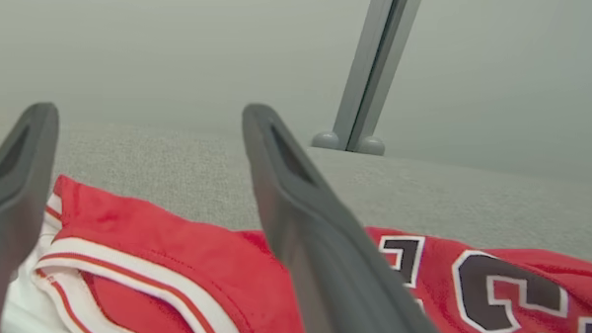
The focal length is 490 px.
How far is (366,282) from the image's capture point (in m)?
0.07

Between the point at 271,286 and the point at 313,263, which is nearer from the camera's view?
the point at 313,263

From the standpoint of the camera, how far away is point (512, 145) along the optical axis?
847 mm

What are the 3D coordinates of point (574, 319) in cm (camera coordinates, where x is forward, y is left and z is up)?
(28.1, -12.9, -7.0)

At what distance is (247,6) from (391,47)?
21.6 cm

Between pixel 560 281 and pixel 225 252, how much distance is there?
167 mm

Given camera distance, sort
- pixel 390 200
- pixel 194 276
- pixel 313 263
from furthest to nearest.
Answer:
pixel 390 200
pixel 194 276
pixel 313 263

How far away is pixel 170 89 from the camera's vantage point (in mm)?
698

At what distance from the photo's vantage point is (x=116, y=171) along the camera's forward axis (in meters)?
0.35

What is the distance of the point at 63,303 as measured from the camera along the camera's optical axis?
228 mm

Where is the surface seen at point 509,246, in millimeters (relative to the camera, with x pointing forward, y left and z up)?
(391, -142, -52)

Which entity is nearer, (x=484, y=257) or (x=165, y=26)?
(x=484, y=257)

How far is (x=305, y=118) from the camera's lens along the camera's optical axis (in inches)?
30.00

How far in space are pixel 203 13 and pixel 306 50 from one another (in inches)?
6.19

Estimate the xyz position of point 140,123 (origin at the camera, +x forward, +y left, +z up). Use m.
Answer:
(0.719, 0.234, 0.063)

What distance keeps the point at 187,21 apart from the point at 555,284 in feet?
1.70

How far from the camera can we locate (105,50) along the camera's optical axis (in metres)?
0.65

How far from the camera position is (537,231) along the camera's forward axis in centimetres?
42.1

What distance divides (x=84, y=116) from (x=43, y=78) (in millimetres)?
85

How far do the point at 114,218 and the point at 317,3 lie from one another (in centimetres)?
49.3

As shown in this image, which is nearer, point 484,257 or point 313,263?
point 313,263

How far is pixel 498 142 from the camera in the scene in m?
0.84

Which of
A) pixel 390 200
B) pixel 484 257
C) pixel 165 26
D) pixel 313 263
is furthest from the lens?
pixel 165 26
